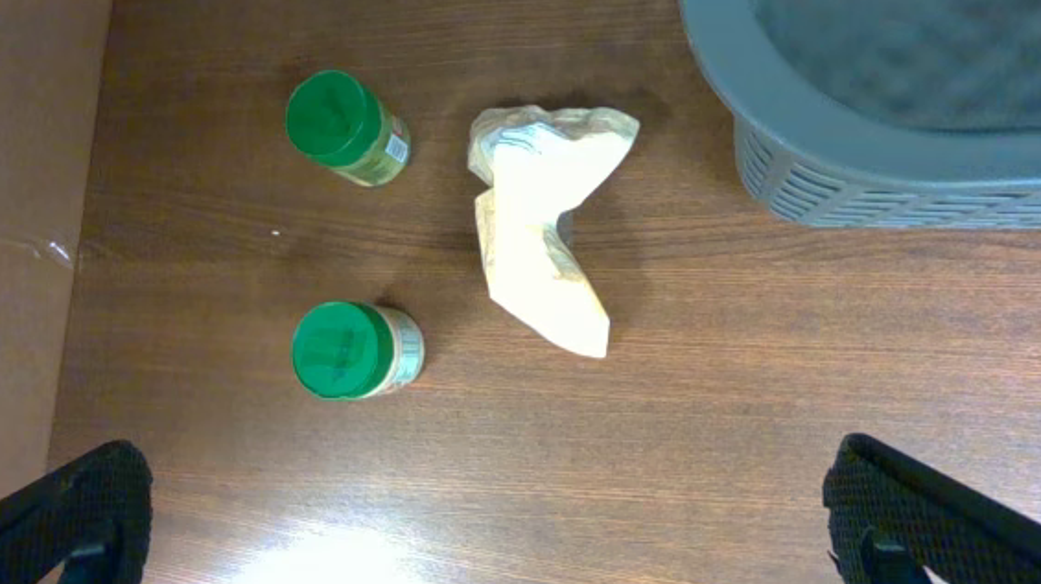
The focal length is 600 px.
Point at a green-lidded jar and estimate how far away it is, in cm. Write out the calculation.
Position in the image: (347, 131)
Opposite edges: (295, 90), (401, 170)
Size in pixels = √((401 − 295)² + (170 − 90)²) = 133 px
Actual size ≈ 9.8 cm
Depth = focal length × actual size / size in pixels = 600 × 9.8 / 133 = 44.2 cm
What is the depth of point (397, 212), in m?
0.496
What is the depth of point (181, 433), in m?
0.513
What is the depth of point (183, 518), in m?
0.501
